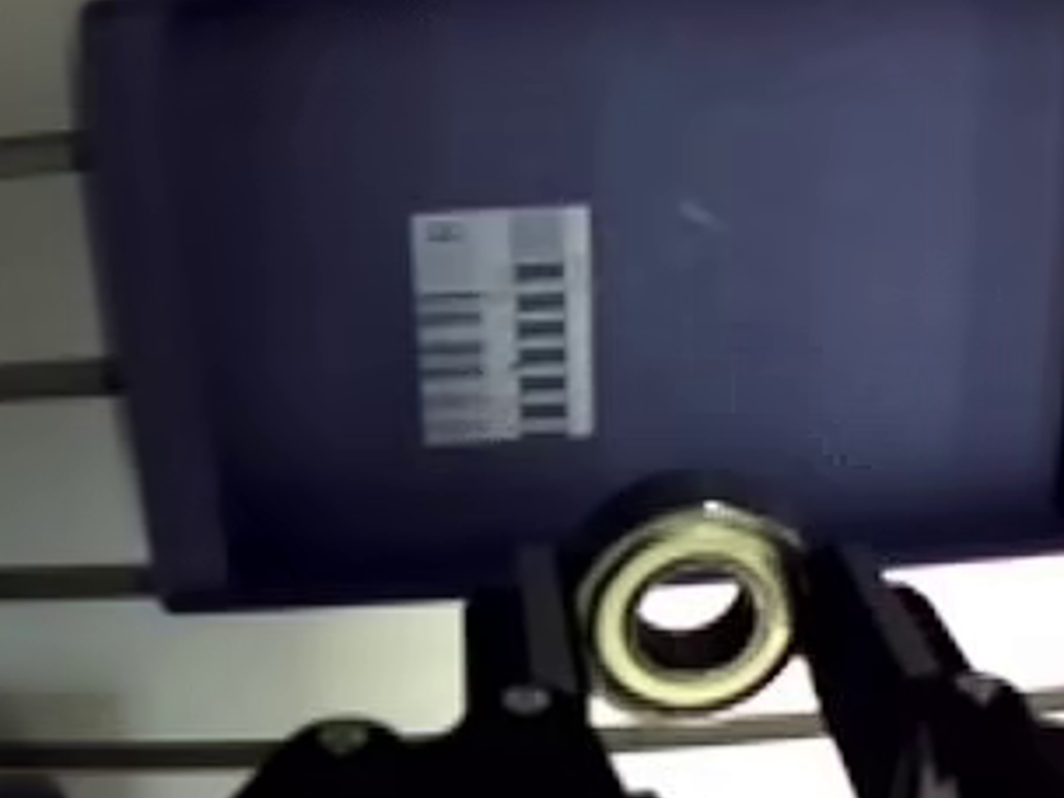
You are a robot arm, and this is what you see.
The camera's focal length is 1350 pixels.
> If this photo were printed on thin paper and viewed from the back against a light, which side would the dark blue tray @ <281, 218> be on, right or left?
Right
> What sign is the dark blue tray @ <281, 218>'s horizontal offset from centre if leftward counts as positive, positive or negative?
Positive
